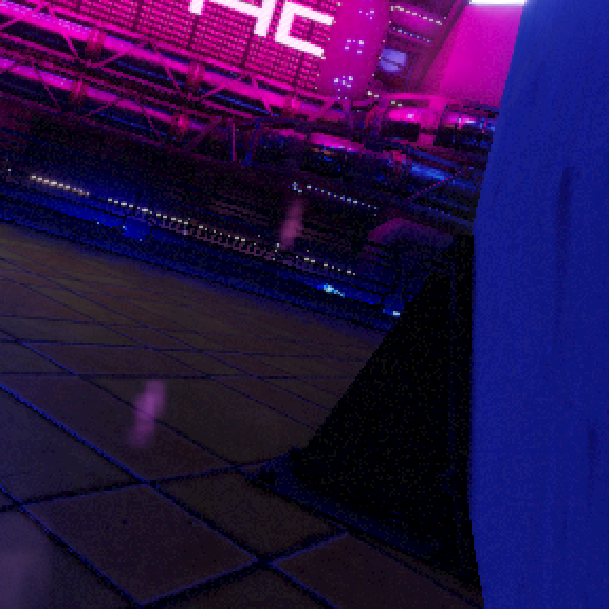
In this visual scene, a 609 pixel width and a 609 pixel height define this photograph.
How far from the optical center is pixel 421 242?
31162mm

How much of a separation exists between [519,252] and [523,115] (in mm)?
302

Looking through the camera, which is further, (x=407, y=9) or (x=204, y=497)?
(x=407, y=9)

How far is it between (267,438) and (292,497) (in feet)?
2.00

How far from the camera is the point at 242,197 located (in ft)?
123

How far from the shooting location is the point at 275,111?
34.0 m

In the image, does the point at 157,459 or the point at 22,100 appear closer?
the point at 157,459

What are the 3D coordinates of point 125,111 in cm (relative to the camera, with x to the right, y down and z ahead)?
(-879, -934, 3192)

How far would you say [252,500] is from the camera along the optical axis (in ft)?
6.81

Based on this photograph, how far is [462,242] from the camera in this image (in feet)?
6.68

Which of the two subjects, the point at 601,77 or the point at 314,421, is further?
the point at 314,421

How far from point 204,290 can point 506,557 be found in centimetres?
653

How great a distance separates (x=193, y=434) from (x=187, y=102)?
113ft

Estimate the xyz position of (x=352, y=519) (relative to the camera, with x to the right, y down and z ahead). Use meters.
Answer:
(0.14, 0.68, 2.16)

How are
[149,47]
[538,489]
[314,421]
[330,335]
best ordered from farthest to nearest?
1. [149,47]
2. [330,335]
3. [314,421]
4. [538,489]

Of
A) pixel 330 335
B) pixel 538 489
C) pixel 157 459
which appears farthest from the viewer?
pixel 330 335

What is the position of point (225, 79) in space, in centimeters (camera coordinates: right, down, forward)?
(-410, -1111, 3316)

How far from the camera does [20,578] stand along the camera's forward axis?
128cm

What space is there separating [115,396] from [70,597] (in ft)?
4.63

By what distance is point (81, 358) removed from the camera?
3.04 metres

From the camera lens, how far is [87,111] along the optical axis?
104 feet

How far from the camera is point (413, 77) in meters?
38.2

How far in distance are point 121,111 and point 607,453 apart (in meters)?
33.7
